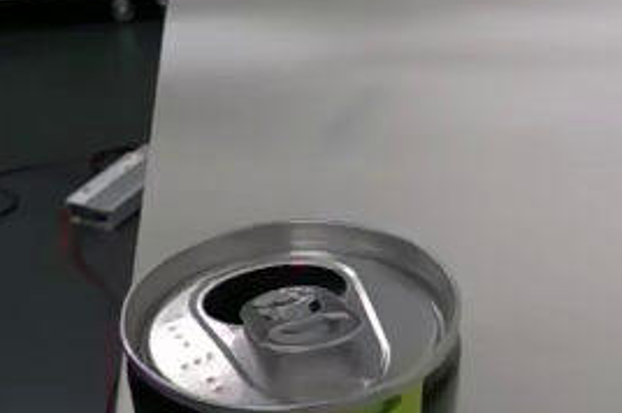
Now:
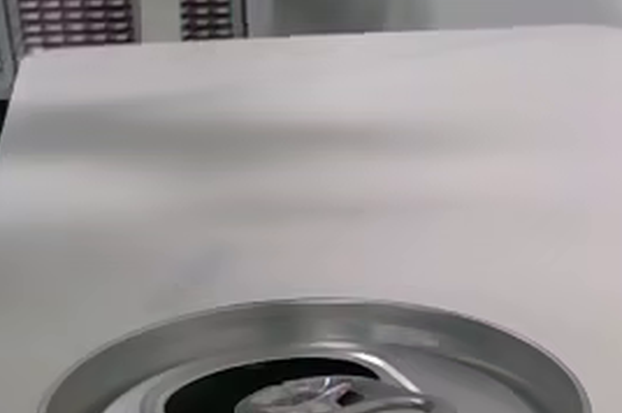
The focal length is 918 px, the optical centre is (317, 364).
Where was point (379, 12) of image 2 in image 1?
out of view
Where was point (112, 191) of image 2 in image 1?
[276, 45]
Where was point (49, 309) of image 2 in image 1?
[231, 141]
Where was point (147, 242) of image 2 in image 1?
[312, 87]
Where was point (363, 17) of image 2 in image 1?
out of view
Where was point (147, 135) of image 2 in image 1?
out of view
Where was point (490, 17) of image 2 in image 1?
out of view
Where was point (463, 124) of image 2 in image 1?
out of view
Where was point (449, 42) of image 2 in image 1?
out of view
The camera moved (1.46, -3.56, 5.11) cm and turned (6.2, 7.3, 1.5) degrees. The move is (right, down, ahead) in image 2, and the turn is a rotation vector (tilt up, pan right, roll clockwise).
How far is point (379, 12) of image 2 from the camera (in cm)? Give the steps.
Same point in image 1: out of view, so can't triangulate
Depth ≈ 175.9 cm
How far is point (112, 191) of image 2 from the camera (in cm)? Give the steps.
Same point in image 1: (276, 45)
Lens distortion: small
Corrected for the turn = (276, 45) rotated by (-6.2, -7.3, -1.5) degrees = (154, 152)
Parallax in x = 154 - 112 = 42 px
Pixels from centre = 154 - 317 = -163 px
Depth = (focal length * move right - pixels from centre * move ahead) / parallax = (918 * 1.46 - (-163) * 5.11) / 42 = (1340.28 - (-832.93)) / 42 = 2173.21 / 42 = 51.7 cm
